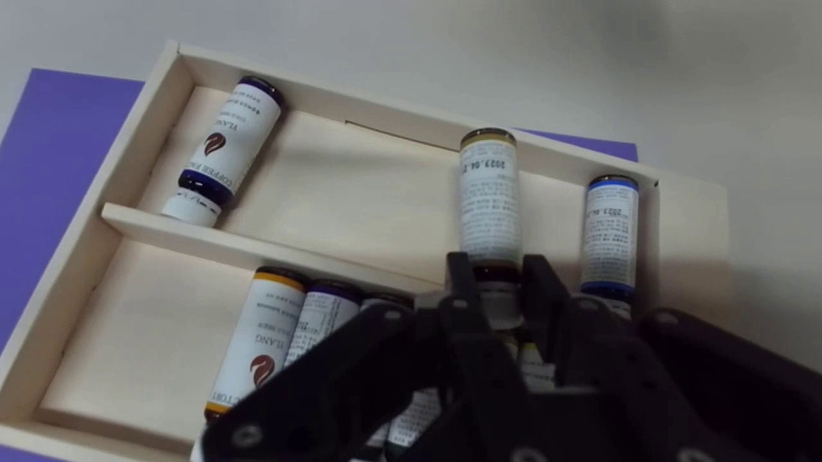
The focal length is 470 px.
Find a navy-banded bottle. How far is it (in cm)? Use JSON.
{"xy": [234, 138], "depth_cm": 21.4}
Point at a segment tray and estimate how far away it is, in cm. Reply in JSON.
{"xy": [384, 114], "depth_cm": 23.9}
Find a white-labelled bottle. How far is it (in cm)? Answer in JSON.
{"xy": [490, 199], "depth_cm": 18.1}
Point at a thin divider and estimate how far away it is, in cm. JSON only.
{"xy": [270, 253], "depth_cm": 19.8}
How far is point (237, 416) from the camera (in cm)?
8.5
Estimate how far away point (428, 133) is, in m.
0.245
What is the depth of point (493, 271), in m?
0.170
